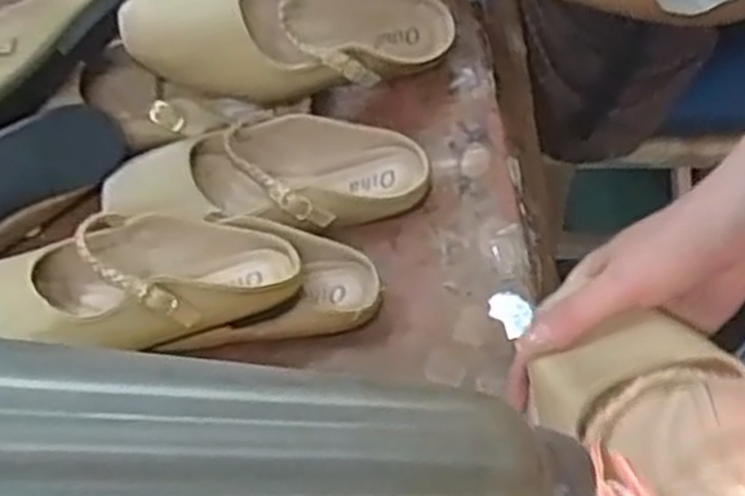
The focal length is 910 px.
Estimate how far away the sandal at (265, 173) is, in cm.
64.8
